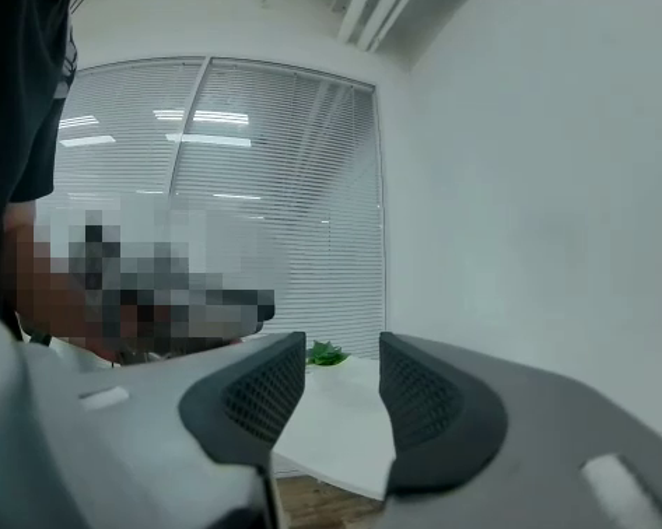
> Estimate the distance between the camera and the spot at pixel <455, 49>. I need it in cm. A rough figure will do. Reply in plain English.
The distance between the lens and the spot at pixel <455, 49> is 74cm.
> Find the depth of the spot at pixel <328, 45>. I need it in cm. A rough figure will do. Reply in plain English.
The photo places the spot at pixel <328, 45> at a depth of 101cm.
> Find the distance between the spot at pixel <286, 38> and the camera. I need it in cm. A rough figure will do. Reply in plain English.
The range from the camera to the spot at pixel <286, 38> is 93cm.
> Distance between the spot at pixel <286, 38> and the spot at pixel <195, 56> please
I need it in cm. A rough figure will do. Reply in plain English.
The 3D distance between the spot at pixel <286, 38> and the spot at pixel <195, 56> comes to 61cm.
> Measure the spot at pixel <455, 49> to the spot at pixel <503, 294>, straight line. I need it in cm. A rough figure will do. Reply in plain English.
Going straight from the spot at pixel <455, 49> to the spot at pixel <503, 294> covers 140cm.
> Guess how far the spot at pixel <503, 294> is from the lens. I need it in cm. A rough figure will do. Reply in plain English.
The spot at pixel <503, 294> is at a depth of 76cm.
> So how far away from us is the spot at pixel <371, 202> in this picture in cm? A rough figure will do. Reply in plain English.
The distance from the camera to the spot at pixel <371, 202> comes out to 113cm.
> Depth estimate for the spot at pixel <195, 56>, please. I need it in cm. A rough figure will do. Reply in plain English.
The camera depth at the spot at pixel <195, 56> is 78cm.
